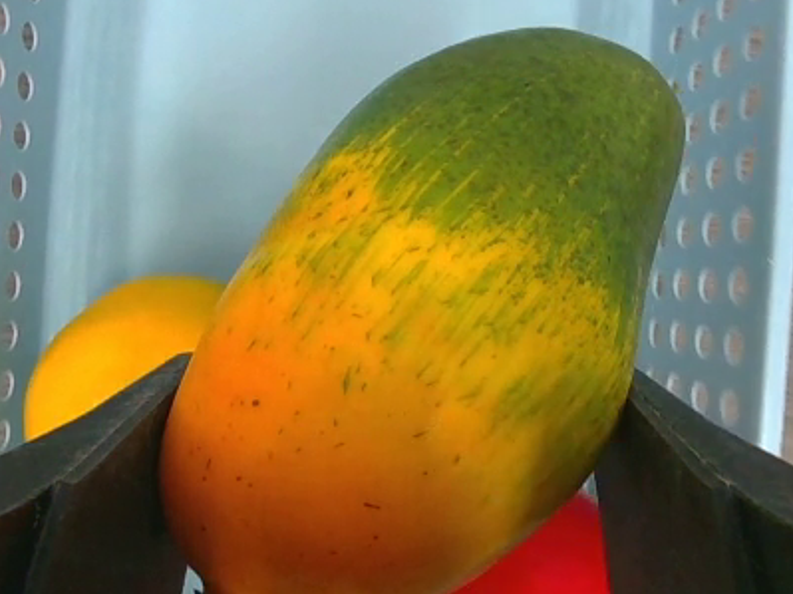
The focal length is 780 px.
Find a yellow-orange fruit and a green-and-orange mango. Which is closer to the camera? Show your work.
Yellow-orange fruit: pixel (106, 352), depth ≈ 19.4 cm
Green-and-orange mango: pixel (434, 334), depth ≈ 9.6 cm
Comparison: 9.6 < 19.4
Answer: green-and-orange mango
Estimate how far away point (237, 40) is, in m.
0.254
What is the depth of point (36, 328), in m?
0.246
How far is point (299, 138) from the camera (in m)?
0.255
